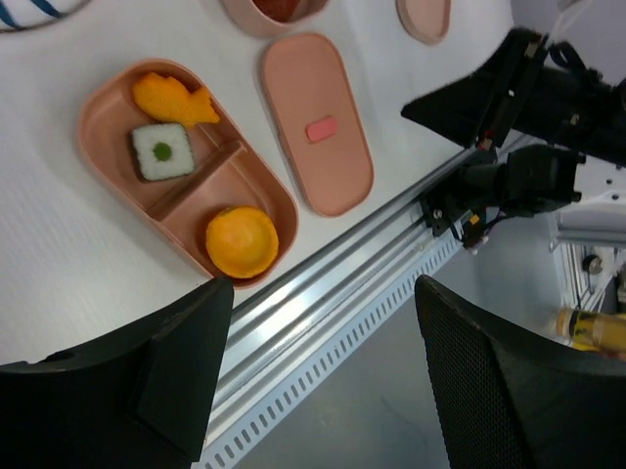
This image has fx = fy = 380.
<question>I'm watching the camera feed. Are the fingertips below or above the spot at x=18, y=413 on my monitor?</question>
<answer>In the picture, the fingertips are above the spot at x=18, y=413.</answer>
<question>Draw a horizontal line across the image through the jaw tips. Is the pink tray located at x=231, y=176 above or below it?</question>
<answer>The pink tray located at x=231, y=176 appears above the jaw tips in the image.</answer>
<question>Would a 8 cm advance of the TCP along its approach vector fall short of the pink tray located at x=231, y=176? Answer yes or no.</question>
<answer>yes</answer>
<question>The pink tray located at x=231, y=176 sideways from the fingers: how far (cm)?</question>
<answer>8 cm to the left to line up with the pink tray located at x=231, y=176.</answer>
